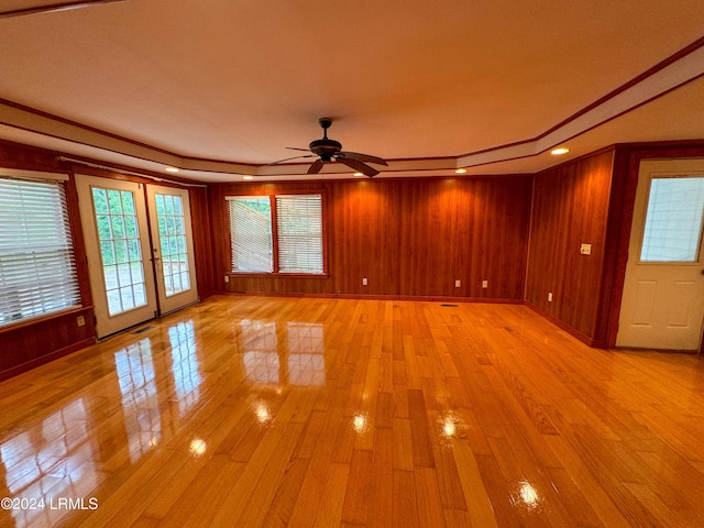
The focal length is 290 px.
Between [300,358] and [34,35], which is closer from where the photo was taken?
[34,35]

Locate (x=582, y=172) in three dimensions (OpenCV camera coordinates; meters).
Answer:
(2.81, -1.12, 3.49)

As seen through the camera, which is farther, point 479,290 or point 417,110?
point 479,290

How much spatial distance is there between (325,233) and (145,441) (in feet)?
13.1

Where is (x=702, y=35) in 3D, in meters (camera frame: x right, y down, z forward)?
(1.75, -1.14, 1.43)

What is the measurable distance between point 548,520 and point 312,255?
184 inches

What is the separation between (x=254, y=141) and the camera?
10.9ft

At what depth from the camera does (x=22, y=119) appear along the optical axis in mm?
2270

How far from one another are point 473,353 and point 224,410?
98.9 inches

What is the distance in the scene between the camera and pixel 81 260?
334 cm

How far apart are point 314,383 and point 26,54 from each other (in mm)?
2843

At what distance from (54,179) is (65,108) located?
1.22m

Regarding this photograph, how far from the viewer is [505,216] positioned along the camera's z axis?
15.7ft

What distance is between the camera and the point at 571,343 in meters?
3.39

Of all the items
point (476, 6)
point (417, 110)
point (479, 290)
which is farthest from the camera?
point (479, 290)

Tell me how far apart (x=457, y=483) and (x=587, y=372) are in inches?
80.7

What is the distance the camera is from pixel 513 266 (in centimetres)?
491

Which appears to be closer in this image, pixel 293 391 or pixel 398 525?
pixel 398 525

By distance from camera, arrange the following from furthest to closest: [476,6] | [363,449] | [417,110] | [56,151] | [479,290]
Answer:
[479,290]
[56,151]
[417,110]
[363,449]
[476,6]

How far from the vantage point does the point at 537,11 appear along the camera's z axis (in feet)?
4.30

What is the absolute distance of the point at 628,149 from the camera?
2.94 m

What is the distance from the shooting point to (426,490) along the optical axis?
1542 mm

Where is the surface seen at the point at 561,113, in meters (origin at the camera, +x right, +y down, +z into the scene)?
(1.83, -1.31, 2.49)
